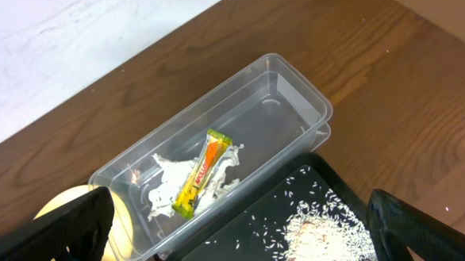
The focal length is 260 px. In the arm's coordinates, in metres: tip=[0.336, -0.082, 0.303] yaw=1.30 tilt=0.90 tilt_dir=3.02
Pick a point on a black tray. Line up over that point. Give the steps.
Black tray: pixel (211, 244)
Where the gripper would land: (275, 236)
Gap right in the picture ≈ -0.093 m
Gap up in the picture ≈ -0.011 m
Picture right, in the arm's axes = (cos(yaw), sin(yaw)) = (cos(1.30), sin(1.30)) = (0.267, 0.964)
Picture up, in the arm's axes = (-sin(yaw), cos(yaw)) = (-0.964, 0.267)
Move = gap right * picture right + gap up * picture up = -0.093 * (0.267, 0.964) + (-0.011) * (-0.964, 0.267) = (-0.014, -0.093) m
Target = tip + move = (0.336, -0.082) + (-0.014, -0.093) = (0.322, -0.175) m
Length of the move = sqrt((-0.014)^2 + (-0.093)^2) = 0.094 m
Lined up to begin with (within 0.02 m)? 0.094 >= 0.02, so no
